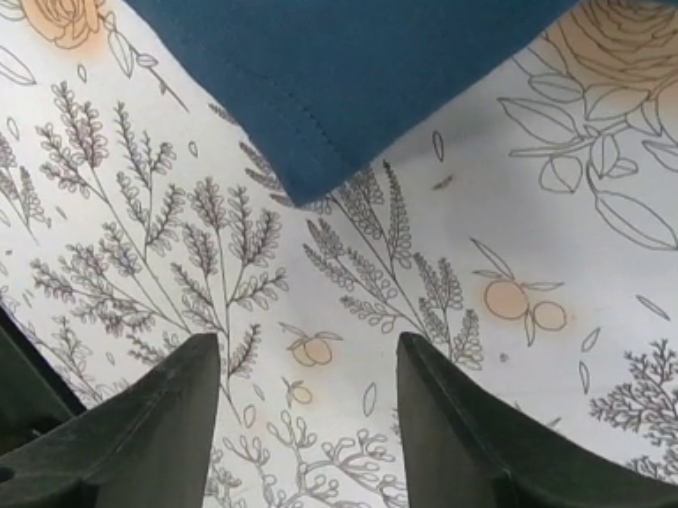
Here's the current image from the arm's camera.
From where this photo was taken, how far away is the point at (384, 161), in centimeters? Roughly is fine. 17 cm.
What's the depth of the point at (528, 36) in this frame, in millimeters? The camera is 116 mm from the point at (528, 36).
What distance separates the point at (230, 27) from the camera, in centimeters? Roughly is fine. That's 15 cm.
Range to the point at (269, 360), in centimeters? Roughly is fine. 22 cm or so.
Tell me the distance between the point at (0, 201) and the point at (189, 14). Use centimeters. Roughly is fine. About 11 cm apart.
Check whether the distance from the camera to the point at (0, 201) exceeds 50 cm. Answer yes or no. No
